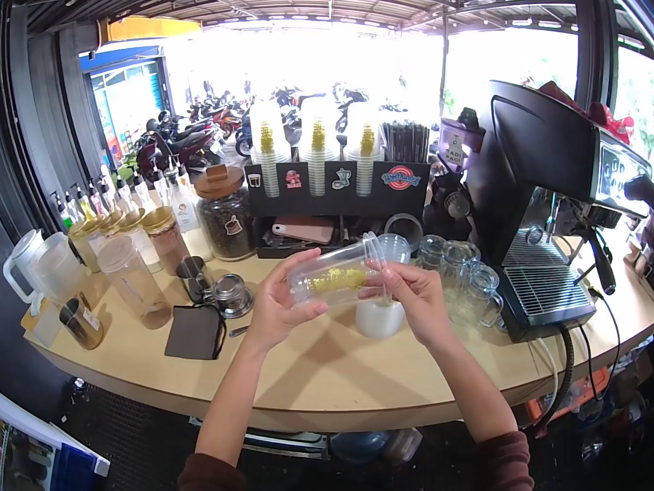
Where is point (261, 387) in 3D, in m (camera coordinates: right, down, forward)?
(-0.115, 0.252, 0.426)

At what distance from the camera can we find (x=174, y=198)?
56.5 centimetres

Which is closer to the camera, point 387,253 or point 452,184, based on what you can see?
point 387,253

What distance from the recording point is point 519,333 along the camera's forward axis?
1.309 feet

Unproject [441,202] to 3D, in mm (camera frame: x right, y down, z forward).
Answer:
(258, -99, 565)

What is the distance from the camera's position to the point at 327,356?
470 millimetres

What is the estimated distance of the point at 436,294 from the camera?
276 millimetres

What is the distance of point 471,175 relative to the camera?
603 millimetres

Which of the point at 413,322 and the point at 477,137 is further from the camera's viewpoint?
the point at 477,137

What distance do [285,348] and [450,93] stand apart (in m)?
4.696

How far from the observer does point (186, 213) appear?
0.569 meters

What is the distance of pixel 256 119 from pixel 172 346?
1.675 ft

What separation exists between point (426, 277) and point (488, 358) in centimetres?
33.5

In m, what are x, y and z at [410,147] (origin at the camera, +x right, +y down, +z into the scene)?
(0.178, -0.210, 0.531)

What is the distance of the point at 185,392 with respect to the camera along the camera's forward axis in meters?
0.408

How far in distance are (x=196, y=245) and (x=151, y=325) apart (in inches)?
9.45

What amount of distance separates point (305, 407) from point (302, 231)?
1.399 ft

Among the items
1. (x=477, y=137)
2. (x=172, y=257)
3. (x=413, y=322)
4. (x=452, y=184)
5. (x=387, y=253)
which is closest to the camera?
(x=413, y=322)

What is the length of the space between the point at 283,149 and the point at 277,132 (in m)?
0.050

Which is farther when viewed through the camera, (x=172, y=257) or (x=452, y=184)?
(x=172, y=257)

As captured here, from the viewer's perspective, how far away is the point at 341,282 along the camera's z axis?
11.93 inches

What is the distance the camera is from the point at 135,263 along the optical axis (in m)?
0.463

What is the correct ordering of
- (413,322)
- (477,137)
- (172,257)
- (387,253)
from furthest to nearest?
(172,257)
(477,137)
(387,253)
(413,322)
